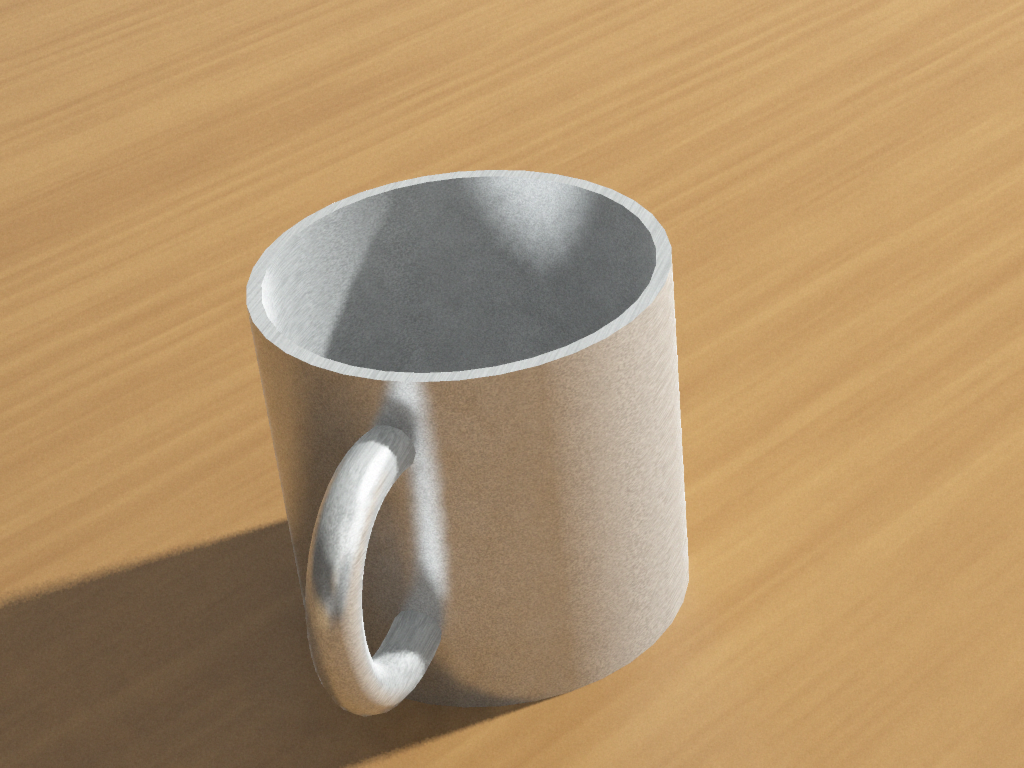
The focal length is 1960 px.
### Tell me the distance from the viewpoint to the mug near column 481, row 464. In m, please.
0.358

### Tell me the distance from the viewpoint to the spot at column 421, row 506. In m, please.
0.364

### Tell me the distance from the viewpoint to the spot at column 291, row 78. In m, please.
0.665

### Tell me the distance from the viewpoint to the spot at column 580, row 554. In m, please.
0.375

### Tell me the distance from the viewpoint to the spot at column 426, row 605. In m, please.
0.378

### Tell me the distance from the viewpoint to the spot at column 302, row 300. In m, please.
0.408

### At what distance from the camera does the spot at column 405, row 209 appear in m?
0.418

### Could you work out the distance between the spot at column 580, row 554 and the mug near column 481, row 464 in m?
0.031

